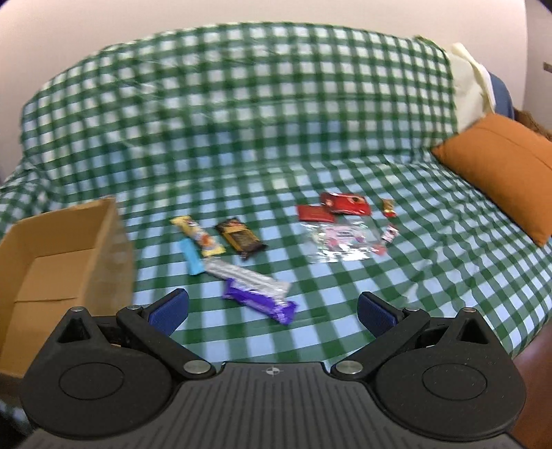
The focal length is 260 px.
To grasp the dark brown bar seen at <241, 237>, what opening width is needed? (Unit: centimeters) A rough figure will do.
Roughly 5 cm.
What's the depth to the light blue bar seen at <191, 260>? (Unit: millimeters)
The light blue bar seen at <191, 260> sits about 447 mm away.
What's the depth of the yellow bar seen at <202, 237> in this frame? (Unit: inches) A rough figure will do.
Close to 19 in.
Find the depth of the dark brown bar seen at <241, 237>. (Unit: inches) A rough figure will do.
Maybe 19 in.
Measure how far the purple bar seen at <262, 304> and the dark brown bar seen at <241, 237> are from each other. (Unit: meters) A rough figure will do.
Roughly 0.16 m in a straight line.
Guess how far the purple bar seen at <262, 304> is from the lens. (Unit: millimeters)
About 361 mm.
